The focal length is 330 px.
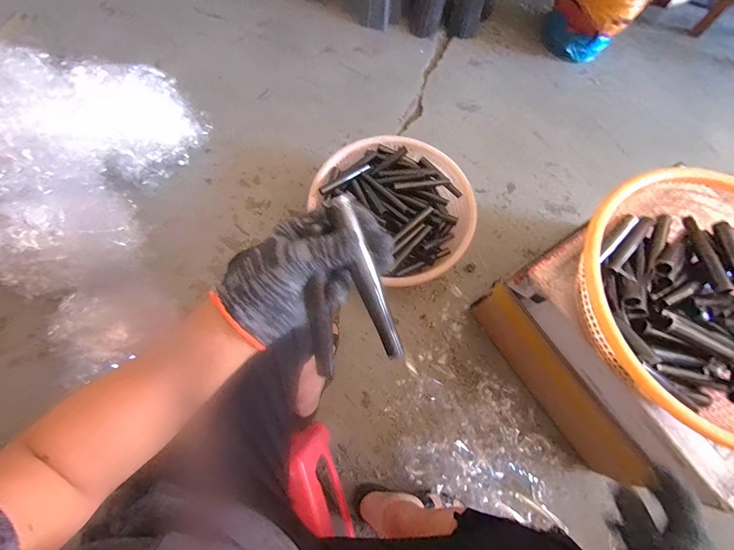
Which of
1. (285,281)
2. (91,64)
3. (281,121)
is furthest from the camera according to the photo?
(281,121)

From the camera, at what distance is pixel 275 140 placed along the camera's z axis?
3.283 ft

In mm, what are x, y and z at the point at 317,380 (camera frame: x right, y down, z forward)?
(-98, 210, 659)

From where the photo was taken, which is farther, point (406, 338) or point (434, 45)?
point (434, 45)

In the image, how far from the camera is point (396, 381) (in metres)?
0.792

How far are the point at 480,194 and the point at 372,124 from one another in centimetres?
40.0

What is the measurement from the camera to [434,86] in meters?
1.096

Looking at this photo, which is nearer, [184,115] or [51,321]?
[51,321]

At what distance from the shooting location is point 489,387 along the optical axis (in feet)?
2.561

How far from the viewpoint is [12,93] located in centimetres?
57.8

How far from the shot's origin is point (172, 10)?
44.74 inches

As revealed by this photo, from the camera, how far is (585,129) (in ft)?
3.572

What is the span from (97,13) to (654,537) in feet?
5.790

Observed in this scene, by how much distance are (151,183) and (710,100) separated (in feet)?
5.759

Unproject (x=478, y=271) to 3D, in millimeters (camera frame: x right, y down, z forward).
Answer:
(301, -10, 893)

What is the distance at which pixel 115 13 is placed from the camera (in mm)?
1095

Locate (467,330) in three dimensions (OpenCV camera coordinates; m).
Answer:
(0.258, 0.142, 0.848)

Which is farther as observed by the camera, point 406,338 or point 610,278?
point 406,338

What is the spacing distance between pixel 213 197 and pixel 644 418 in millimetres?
1072

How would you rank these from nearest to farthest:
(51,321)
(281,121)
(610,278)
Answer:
(610,278) → (51,321) → (281,121)

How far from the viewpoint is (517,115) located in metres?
1.082

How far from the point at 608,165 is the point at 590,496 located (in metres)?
0.921

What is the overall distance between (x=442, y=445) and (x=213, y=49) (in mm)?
1373
